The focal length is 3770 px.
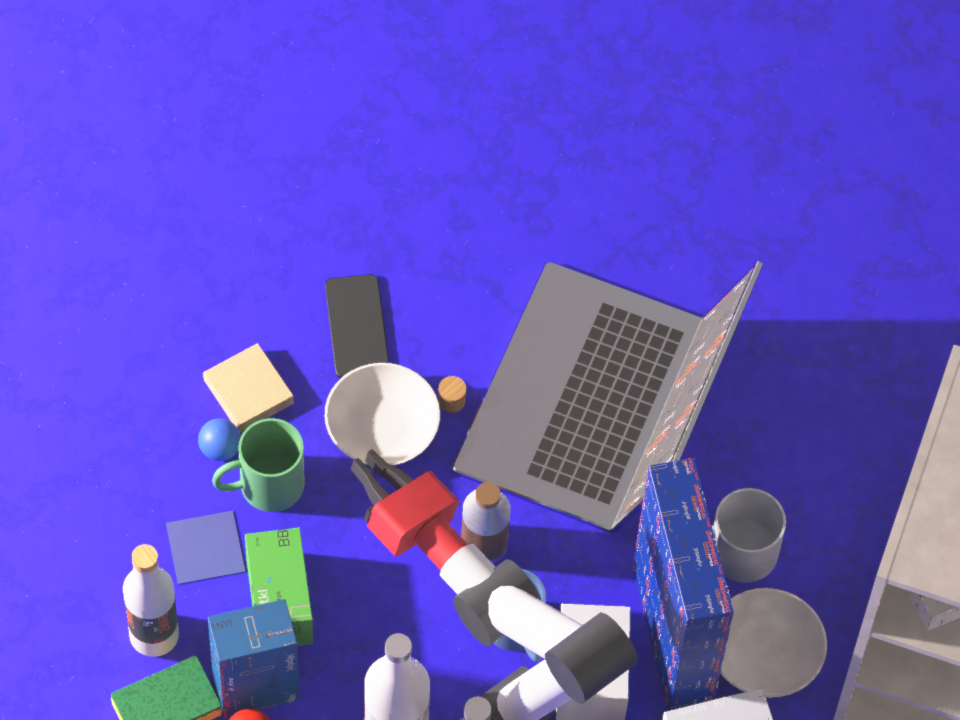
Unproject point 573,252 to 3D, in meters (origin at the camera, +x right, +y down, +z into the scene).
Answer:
(0.121, -0.139, 4.878)

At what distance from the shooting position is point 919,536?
4199 millimetres

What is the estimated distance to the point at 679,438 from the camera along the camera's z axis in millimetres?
4548

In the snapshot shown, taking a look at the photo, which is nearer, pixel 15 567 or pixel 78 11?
pixel 15 567

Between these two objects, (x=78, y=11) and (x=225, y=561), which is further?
(x=78, y=11)

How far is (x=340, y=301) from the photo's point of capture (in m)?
4.826

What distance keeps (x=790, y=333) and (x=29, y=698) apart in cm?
107.4

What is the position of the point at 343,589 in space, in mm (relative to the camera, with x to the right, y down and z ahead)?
(-168, 283, 4651)

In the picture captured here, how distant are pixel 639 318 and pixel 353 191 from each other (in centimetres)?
41.4

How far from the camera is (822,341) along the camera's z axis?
4.829 m

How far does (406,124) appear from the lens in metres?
4.959

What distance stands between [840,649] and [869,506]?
7.85 inches

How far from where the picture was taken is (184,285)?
190.54 inches

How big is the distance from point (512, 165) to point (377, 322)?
29.5 cm

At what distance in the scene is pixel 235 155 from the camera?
493.0 centimetres

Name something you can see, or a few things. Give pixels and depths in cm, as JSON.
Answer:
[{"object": "bowl", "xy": [382, 413], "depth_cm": 475.9}, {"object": "box", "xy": [254, 657], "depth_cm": 442.8}]

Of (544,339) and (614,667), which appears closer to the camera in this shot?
(614,667)

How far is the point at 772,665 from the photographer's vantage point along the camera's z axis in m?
4.617
